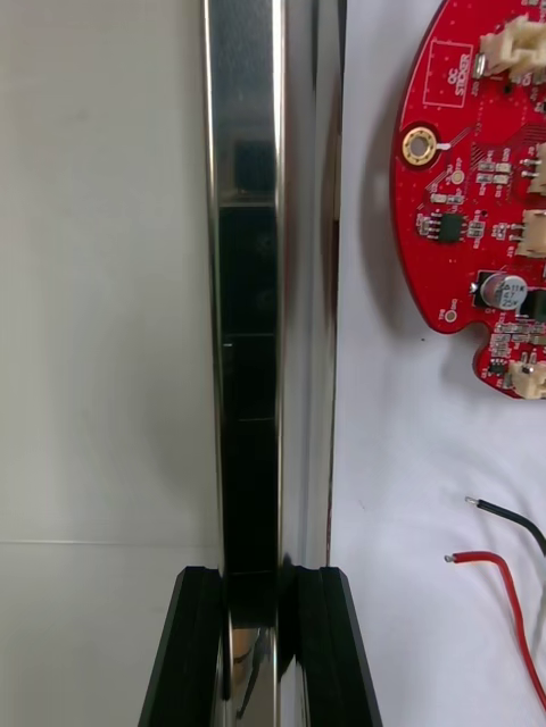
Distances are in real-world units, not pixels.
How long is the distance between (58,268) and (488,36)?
3.96 inches

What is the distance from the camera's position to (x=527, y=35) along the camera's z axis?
0.269 ft

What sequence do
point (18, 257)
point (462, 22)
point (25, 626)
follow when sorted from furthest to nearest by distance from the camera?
point (25, 626), point (18, 257), point (462, 22)

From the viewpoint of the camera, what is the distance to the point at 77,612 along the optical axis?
0.134m

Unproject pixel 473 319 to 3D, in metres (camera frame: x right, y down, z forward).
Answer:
(0.046, -0.010, 0.098)

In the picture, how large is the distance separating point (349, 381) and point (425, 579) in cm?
6.0

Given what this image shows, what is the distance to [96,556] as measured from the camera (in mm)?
127

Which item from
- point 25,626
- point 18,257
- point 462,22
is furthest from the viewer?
point 25,626

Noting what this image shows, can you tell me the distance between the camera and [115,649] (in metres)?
0.136

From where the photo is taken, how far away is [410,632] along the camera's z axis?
0.125 metres

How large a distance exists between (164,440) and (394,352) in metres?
0.061

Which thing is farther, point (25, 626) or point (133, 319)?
point (25, 626)

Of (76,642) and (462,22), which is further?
(76,642)

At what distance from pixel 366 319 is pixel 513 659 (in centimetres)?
10.7

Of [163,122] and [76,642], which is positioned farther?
[76,642]

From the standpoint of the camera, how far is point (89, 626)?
0.135m

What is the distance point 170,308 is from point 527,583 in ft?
0.385

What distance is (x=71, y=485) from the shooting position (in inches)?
4.76

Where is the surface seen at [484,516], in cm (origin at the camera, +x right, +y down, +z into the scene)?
(5.6, 3.9, 11.4)

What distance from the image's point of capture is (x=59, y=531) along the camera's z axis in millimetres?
126

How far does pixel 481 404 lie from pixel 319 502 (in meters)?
0.048

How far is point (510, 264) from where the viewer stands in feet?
0.311

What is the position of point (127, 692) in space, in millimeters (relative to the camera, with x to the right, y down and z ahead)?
(-43, 104, 141)
